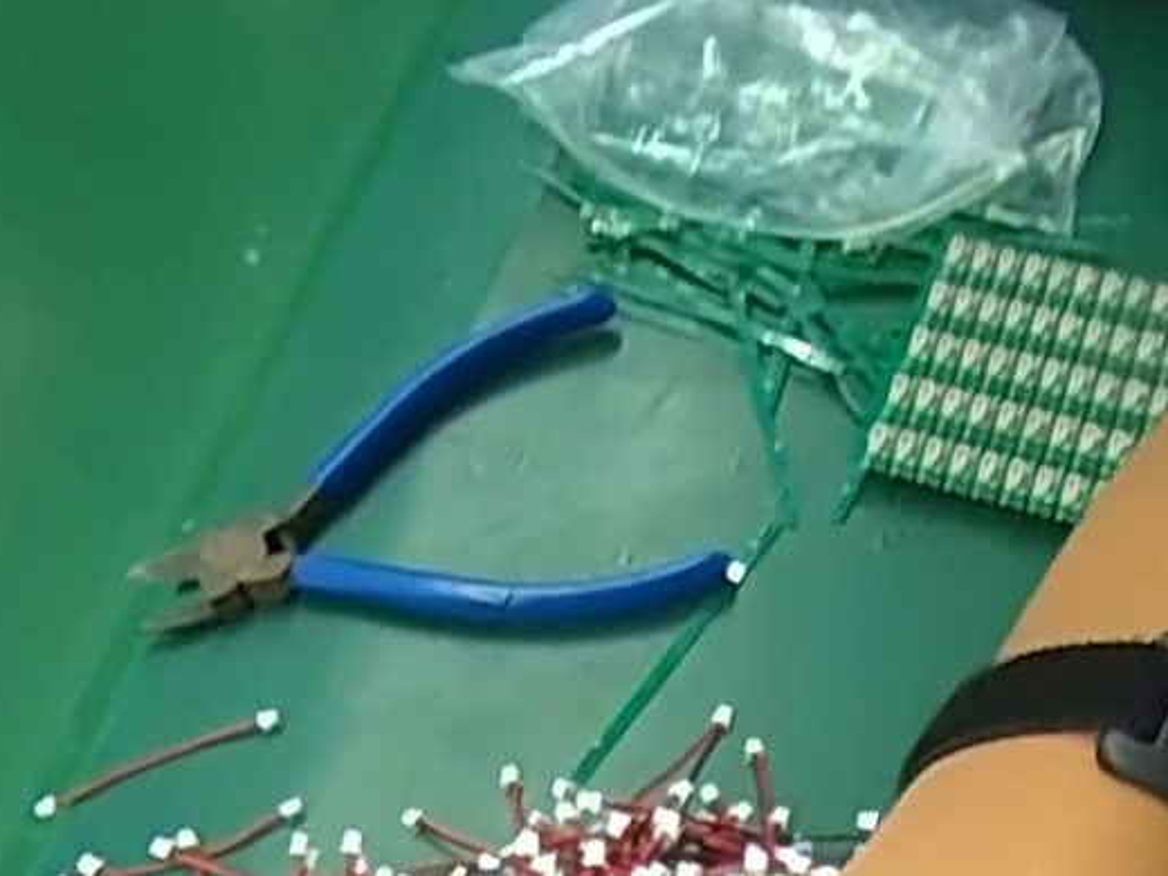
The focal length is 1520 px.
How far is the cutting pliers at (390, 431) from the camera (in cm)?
39.5
